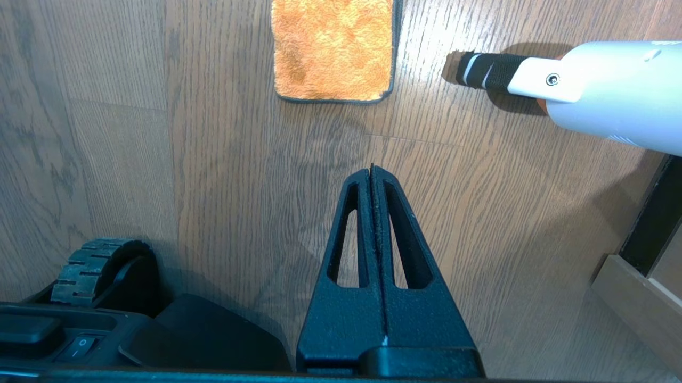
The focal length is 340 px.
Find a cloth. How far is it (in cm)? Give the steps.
Position in the image: (334, 49)
Edges: (274, 51), (397, 51)
Apparent size = 397 - 274 = 123 px
Real size ≈ 14.1 cm
Depth = focal length · real size / apparent size = 340 · 14.1 / 123 = 39.0 cm
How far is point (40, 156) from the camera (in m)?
0.468
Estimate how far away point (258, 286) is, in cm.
52.6
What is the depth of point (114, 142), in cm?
45.4
